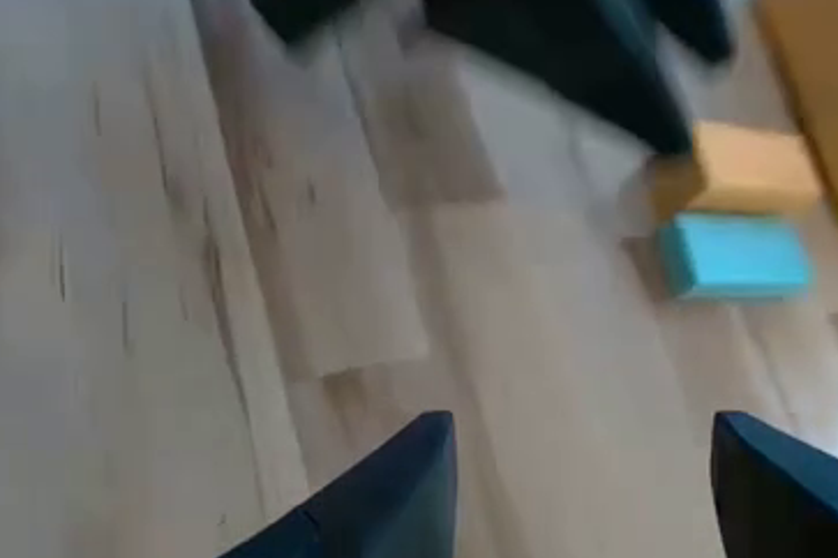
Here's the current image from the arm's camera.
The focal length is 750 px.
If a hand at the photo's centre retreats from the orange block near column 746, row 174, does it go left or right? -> left
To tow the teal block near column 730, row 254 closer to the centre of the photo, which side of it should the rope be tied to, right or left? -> left
